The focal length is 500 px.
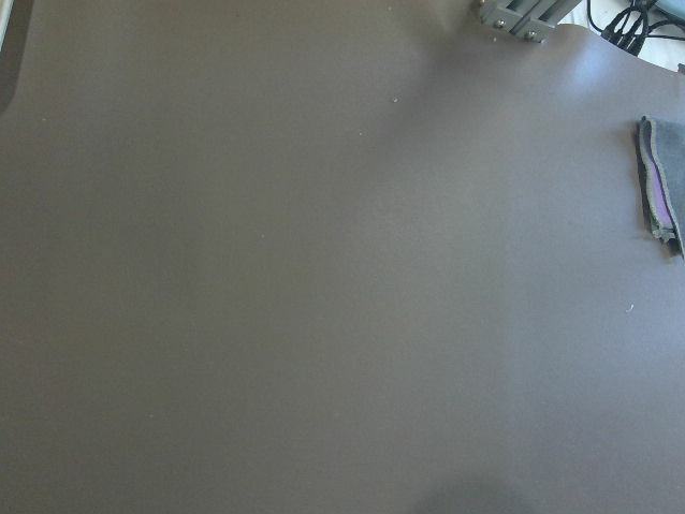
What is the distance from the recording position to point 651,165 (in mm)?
466

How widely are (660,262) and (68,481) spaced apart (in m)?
0.486

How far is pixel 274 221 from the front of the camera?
341mm

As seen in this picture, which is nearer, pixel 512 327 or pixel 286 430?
pixel 286 430

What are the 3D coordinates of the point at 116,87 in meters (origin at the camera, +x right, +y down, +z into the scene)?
(-0.148, -0.111, 0.327)

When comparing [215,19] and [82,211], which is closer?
[82,211]

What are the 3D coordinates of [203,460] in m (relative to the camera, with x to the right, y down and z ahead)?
(-0.082, 0.120, 0.293)

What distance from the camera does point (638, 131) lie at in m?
0.479

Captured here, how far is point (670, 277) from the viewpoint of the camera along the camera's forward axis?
449 mm

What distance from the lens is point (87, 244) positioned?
300 mm

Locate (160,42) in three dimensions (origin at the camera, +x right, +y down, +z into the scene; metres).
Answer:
(-0.125, -0.148, 0.344)

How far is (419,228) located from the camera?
37.6cm

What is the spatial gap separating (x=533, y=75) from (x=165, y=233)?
0.347m

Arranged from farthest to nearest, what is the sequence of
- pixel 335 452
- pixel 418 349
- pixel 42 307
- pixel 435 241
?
pixel 435 241
pixel 418 349
pixel 335 452
pixel 42 307

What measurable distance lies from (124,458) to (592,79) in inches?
19.56

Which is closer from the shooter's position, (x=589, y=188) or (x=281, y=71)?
(x=281, y=71)

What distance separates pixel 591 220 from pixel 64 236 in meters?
0.405

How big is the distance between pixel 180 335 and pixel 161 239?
2.41 inches

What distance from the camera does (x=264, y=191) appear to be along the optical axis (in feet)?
1.128

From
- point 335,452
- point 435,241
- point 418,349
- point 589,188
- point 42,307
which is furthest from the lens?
point 589,188

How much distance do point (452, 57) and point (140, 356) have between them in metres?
0.338

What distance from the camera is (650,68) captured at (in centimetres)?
50.6

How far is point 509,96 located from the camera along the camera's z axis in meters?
0.436
